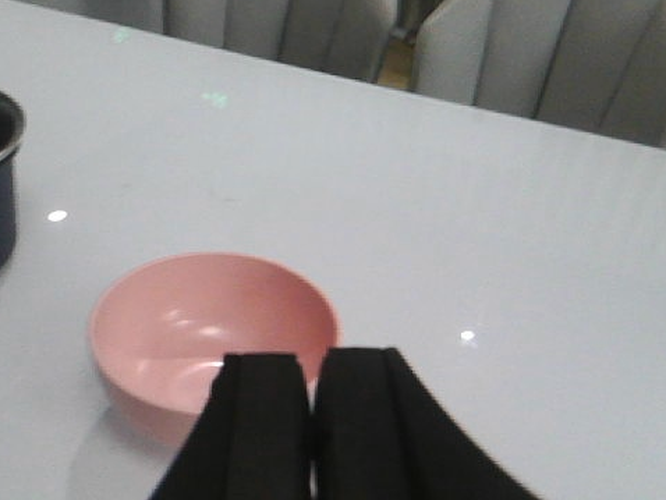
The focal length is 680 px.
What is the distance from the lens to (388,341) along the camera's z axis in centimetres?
47.0

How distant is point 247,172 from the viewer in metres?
0.65

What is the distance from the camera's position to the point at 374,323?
484 millimetres

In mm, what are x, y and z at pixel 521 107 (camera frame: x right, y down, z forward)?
(352, -266, 1297)

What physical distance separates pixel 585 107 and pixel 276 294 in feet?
3.24

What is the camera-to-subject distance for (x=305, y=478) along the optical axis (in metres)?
0.09

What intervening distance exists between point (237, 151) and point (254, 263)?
288mm

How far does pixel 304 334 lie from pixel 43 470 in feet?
0.53

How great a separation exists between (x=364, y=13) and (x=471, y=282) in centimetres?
86.0

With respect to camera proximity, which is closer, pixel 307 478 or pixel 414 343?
pixel 307 478

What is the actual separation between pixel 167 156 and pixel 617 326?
0.42 meters

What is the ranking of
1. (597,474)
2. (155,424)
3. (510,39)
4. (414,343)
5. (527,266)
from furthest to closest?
1. (510,39)
2. (527,266)
3. (414,343)
4. (597,474)
5. (155,424)

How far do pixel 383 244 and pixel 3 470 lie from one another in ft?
1.10

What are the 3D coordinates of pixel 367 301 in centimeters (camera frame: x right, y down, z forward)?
(2.5, 3.7, 50.5)

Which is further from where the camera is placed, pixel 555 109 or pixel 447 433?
pixel 555 109

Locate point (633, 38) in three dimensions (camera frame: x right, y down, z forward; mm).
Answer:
(509, -361, 1189)

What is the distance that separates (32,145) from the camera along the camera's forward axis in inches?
25.03

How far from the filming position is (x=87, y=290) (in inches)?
18.35

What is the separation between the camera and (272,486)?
0.08 metres

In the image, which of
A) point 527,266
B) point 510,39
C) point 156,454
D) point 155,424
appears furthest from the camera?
point 510,39

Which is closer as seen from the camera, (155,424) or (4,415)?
(155,424)

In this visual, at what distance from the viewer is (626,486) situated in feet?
1.30

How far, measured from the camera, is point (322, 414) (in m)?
0.10
